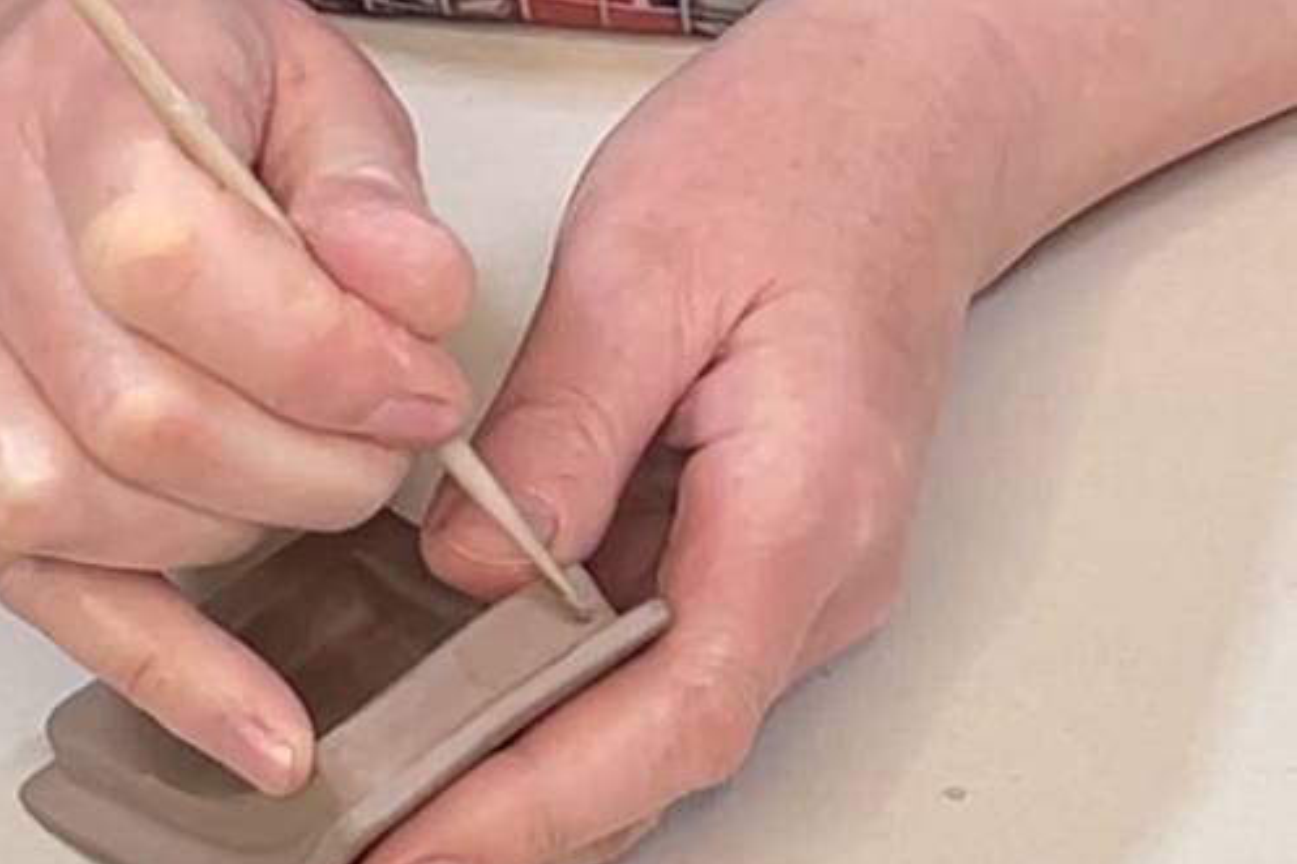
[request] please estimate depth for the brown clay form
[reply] I'd estimate 719 millimetres.
